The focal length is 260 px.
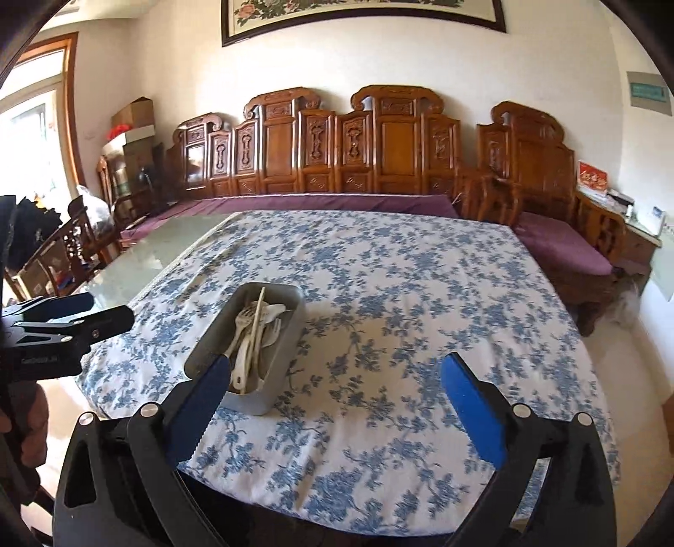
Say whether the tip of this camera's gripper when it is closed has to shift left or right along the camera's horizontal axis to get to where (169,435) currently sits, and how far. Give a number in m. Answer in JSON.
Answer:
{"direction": "left", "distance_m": 0.054}

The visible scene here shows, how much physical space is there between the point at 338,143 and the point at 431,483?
152.7 cm

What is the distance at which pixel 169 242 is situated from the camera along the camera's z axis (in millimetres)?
770

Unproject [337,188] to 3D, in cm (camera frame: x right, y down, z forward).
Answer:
(1.3, -55.6, 143.8)

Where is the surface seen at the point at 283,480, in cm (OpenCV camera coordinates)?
(-5.6, 21.5, 21.9)

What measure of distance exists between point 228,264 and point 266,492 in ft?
1.70

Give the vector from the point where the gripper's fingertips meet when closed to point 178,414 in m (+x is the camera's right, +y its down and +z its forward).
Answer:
(-0.054, 0.007, -0.062)

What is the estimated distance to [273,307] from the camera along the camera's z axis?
0.41m

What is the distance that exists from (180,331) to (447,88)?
1641mm

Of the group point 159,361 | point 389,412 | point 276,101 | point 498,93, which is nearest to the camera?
point 389,412

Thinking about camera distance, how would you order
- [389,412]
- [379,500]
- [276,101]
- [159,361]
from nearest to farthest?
[379,500]
[389,412]
[159,361]
[276,101]

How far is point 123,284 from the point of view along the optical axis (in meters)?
0.57

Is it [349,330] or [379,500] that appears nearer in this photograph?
[379,500]

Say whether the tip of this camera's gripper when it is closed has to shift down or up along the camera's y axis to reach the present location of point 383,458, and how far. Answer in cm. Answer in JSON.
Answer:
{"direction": "down", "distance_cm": 15.8}

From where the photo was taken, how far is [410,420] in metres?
0.27

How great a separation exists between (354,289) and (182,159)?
1.93 metres

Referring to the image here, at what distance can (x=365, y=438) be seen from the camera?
0.26m

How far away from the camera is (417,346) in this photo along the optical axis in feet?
1.22

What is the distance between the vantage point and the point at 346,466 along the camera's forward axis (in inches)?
9.20

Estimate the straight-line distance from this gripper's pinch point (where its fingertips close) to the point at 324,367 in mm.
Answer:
238

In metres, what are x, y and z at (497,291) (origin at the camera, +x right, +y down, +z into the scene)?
(0.332, 0.016, 0.459)

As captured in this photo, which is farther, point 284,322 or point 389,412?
point 284,322

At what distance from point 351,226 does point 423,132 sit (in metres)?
0.92

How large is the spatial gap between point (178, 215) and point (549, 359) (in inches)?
71.81

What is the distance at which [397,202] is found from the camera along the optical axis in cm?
121.9

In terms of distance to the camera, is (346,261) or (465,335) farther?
(346,261)

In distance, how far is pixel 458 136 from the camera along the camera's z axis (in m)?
1.15
